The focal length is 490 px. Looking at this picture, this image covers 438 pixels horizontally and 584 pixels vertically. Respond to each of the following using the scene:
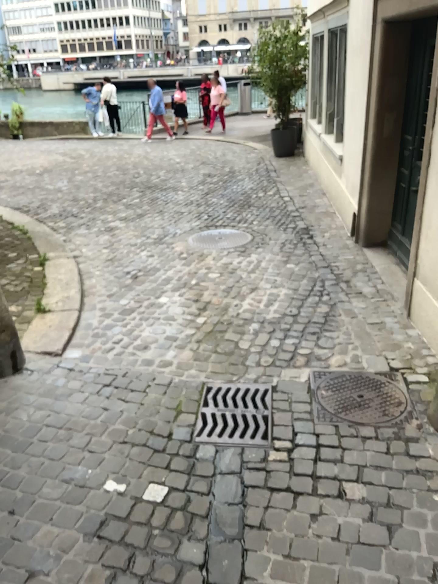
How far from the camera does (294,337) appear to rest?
10.9ft

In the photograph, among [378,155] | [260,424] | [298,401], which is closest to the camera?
[260,424]

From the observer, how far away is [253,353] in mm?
3141

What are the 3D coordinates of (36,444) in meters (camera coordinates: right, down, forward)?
(-0.85, 0.74, 2.29)

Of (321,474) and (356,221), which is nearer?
(321,474)

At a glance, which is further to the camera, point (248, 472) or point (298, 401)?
point (298, 401)

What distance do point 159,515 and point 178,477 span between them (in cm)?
23

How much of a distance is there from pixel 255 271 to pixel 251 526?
8.76 feet

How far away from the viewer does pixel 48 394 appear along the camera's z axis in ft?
8.79

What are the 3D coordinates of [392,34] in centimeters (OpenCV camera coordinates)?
(142, -204, 399)

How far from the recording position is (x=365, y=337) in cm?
328

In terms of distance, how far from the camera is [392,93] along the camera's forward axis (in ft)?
13.8

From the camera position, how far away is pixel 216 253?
4.68 metres

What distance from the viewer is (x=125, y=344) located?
325cm

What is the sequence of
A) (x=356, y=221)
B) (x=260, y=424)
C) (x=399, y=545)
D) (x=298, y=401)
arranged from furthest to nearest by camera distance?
(x=356, y=221) → (x=298, y=401) → (x=260, y=424) → (x=399, y=545)

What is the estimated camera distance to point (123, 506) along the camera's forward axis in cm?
196

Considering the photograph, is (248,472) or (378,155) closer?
(248,472)

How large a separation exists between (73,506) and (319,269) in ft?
9.81

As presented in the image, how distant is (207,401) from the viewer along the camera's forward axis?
2.68 meters

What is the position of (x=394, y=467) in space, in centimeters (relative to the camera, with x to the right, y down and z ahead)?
(76, 79, 212)

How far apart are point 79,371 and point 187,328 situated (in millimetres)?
816

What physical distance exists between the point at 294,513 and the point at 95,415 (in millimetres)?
1118

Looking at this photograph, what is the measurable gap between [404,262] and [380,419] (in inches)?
93.6
